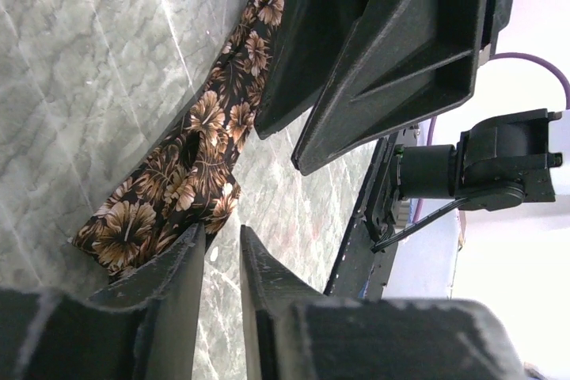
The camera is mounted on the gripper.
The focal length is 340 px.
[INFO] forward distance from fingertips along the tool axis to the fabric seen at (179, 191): 0.5 inches
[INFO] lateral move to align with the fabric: left 0.7 inches
